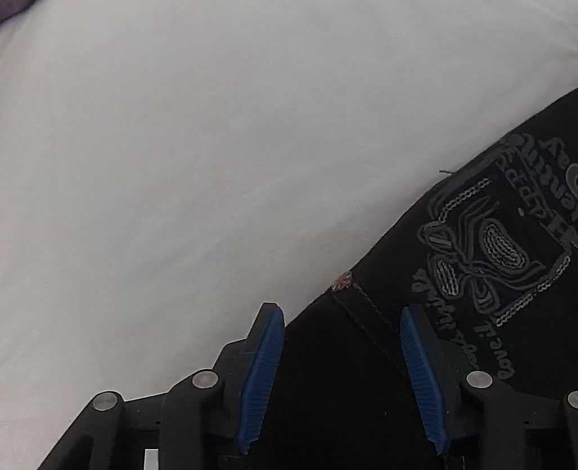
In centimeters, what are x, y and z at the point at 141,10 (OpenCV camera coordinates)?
(-13.3, -18.4, 23.6)

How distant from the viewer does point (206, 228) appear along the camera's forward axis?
6.68 inches

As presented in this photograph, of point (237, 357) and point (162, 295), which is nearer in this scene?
point (237, 357)

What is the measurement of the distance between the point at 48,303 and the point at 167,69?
16.8cm

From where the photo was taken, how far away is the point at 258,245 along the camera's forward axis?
0.530ft

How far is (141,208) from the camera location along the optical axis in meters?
0.18

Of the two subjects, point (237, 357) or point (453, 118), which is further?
point (453, 118)

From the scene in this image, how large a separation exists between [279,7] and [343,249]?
0.16m

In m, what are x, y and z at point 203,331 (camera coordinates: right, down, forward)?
(-0.041, 0.045, 0.159)

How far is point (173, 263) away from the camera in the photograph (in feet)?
0.56

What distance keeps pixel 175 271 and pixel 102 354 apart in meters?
0.07

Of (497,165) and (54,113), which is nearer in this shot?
(497,165)

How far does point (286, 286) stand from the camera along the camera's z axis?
0.507ft

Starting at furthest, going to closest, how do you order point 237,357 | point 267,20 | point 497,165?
point 267,20, point 497,165, point 237,357

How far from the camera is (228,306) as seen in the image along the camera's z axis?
159mm

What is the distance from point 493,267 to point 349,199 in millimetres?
71

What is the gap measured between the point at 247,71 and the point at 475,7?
5.80 inches

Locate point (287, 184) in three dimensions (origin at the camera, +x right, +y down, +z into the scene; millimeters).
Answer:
(-1, -23, 165)

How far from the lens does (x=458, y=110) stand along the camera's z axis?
0.503 ft

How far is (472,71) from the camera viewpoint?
0.513ft

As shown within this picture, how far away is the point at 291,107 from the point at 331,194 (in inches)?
2.10

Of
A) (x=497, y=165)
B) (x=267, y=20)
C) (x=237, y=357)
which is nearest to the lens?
(x=237, y=357)

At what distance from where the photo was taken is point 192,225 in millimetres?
172
